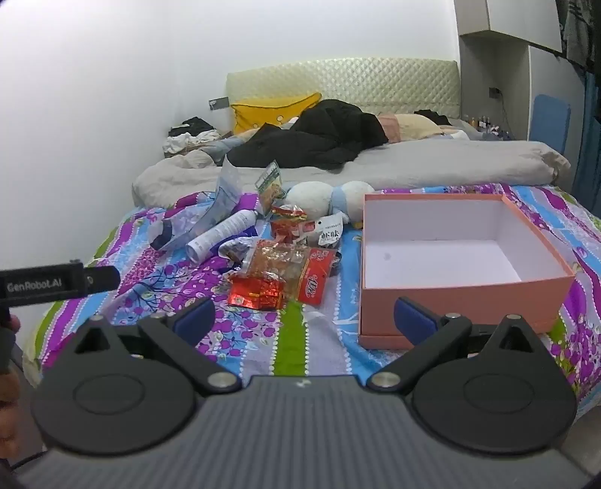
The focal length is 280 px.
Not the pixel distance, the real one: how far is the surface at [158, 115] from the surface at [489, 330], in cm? Roughly 221.4cm.
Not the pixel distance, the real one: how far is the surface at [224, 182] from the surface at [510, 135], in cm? Roughly 215.1cm.
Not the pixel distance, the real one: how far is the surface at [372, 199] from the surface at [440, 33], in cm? Roughly 203.5cm.
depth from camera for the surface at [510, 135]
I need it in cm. Estimated at 165.7cm.
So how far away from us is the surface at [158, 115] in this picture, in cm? Roughly 173.2cm.
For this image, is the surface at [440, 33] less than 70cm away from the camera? No.
